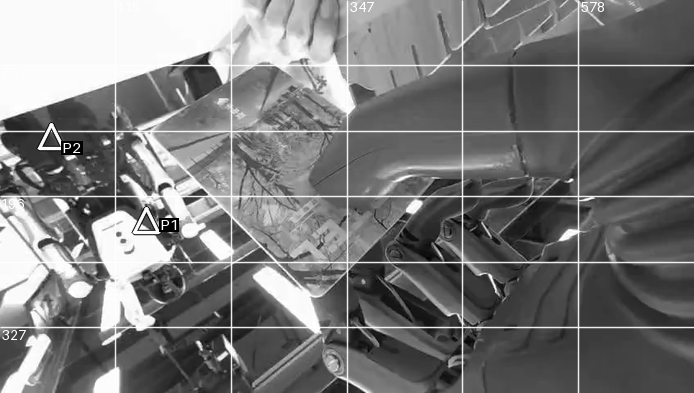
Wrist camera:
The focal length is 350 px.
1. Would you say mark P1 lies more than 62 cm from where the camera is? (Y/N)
Y
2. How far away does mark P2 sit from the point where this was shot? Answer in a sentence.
The distance from the camera to mark P2 is 123 cm.
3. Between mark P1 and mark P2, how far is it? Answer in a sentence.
The straight-line distance between mark P2 and mark P1 is 43 cm.
